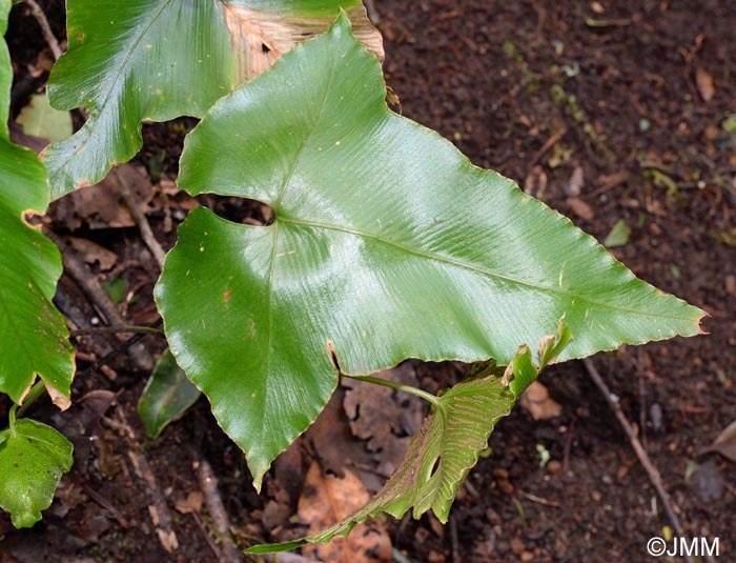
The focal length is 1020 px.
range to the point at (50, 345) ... 23.8 cm
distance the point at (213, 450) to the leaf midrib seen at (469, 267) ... 11.1 cm
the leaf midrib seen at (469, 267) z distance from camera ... 25.5 cm
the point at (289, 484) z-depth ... 32.6 cm
